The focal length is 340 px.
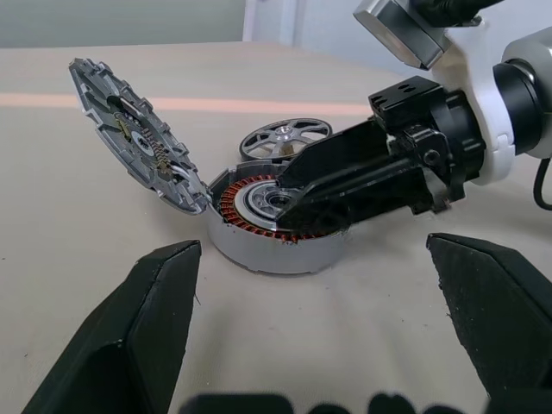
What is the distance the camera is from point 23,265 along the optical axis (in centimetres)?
15.9

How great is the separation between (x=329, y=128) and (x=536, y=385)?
0.224 metres

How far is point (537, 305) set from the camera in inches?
2.46

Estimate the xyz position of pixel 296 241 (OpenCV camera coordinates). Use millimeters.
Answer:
(9, 15, 157)

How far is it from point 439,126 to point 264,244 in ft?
0.310

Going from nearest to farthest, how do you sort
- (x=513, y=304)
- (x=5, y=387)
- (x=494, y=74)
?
1. (x=513, y=304)
2. (x=5, y=387)
3. (x=494, y=74)

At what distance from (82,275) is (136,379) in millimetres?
117

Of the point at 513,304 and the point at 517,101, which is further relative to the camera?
the point at 517,101

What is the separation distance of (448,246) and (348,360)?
0.068 meters

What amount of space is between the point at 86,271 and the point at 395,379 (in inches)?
5.69

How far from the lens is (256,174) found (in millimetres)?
213

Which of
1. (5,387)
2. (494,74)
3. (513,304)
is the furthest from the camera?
(494,74)

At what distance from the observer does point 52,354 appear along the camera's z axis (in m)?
0.124

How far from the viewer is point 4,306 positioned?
5.46 inches

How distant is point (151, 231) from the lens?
0.191 m

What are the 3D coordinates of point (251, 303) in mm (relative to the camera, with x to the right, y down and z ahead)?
(-11, 43, 155)

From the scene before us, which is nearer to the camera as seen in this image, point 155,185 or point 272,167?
point 155,185

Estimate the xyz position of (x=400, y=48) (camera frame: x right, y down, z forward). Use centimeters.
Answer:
(5.4, -7.0, 14.7)

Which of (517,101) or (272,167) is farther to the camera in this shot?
(272,167)

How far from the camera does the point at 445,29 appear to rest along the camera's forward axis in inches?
5.32

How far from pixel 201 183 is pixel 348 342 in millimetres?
103

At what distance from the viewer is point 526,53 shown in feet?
0.510

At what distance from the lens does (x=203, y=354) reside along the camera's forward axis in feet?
0.428
